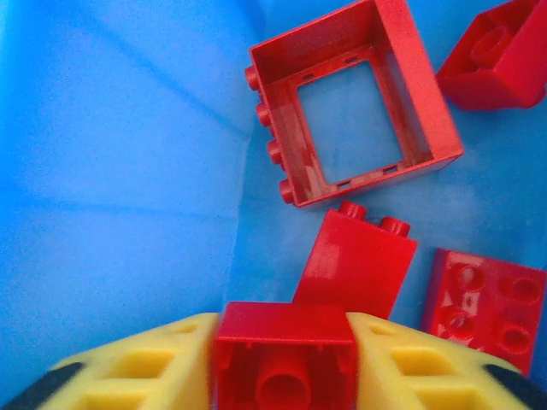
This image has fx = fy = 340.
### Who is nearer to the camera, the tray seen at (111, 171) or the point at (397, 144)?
The closer one is the tray seen at (111, 171).

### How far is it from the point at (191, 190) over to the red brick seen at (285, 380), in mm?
Straight line: 69 mm.

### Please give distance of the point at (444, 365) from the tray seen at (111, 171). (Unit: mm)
86 mm

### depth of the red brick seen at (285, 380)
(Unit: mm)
It's about 76 mm away.

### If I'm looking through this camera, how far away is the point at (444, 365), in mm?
The camera is 66 mm from the point at (444, 365).

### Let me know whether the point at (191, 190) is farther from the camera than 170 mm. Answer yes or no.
no

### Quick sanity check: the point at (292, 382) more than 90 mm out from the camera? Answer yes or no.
no

